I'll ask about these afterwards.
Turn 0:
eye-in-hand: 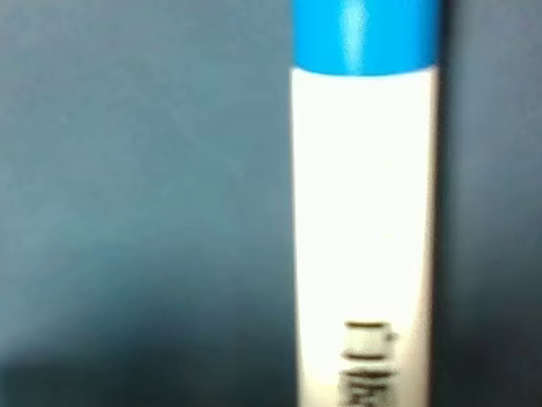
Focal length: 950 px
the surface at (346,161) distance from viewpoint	4.3 inches.
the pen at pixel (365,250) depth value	4.4 inches.
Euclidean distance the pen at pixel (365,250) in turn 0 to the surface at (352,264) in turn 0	0.1 inches.
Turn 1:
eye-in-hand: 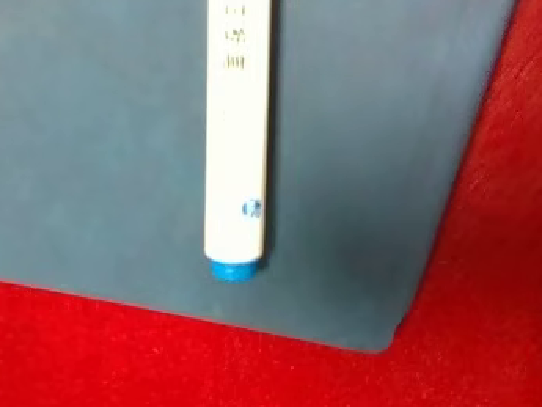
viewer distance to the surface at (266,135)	10.2 inches.
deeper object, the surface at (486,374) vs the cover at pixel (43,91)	The surface at (486,374).
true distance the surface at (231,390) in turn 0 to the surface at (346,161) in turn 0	1.6 inches.
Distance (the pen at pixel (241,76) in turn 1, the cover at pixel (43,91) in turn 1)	2.2 inches.
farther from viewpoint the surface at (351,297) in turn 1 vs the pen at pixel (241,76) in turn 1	The surface at (351,297) in turn 1.
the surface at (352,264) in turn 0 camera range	4.4 inches.
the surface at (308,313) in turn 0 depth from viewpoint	4.7 inches.
